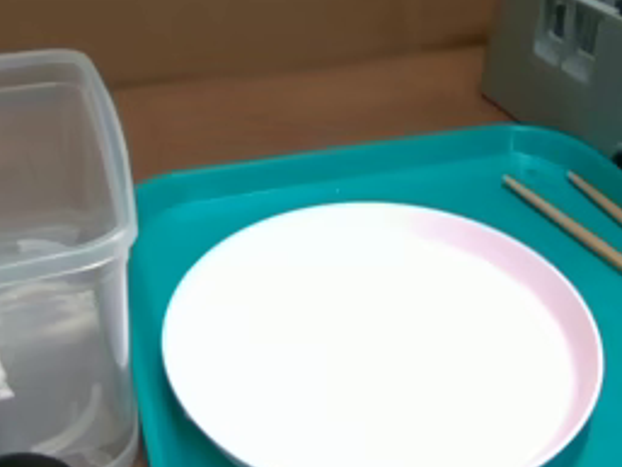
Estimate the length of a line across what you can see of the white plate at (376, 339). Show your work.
Real size: about 18.4 cm
Opposite edges: (168, 377), (592, 322)
Apparent size = sqrt((592 - 168)^2 + (377 - 322)^2) = 428 px
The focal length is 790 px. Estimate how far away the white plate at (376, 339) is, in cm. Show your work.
Distance = focal length * real size / apparent size = 790 * 18.4 / 428 = 34.0 cm
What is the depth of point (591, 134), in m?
0.505
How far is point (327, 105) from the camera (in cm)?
59.0
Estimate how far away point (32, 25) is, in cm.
56.6
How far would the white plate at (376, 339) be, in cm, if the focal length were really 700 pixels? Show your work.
Distance = focal length * real size / apparent size = 700 * 18.4 / 428 = 30.1 cm
